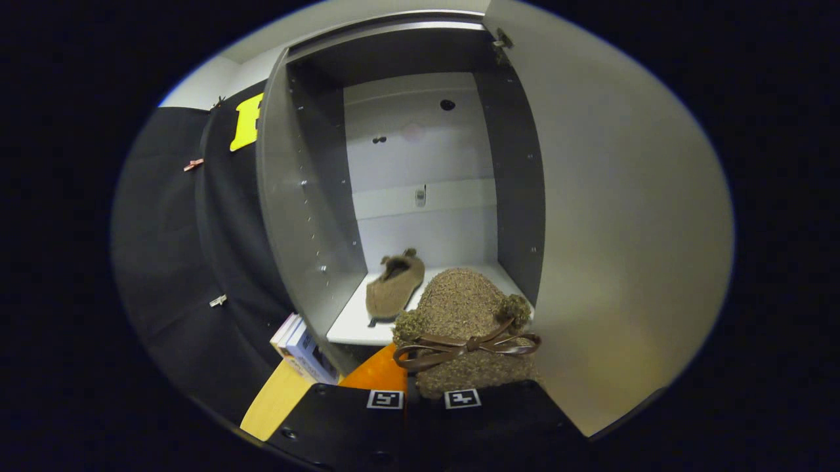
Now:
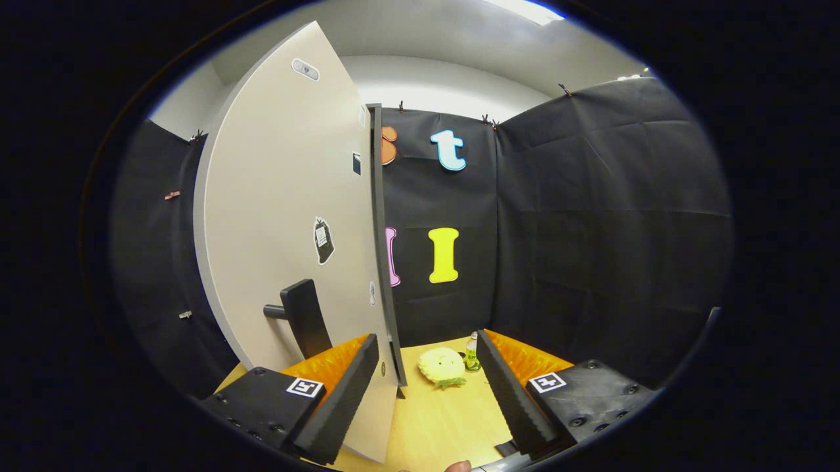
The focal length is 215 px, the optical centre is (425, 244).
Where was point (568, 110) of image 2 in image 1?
out of view
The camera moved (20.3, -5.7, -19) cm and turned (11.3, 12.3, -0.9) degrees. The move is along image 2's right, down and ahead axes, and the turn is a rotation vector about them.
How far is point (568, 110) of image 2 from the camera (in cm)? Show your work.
Match in image 1: out of view, so can't triangulate
Depth: about 62.3 cm
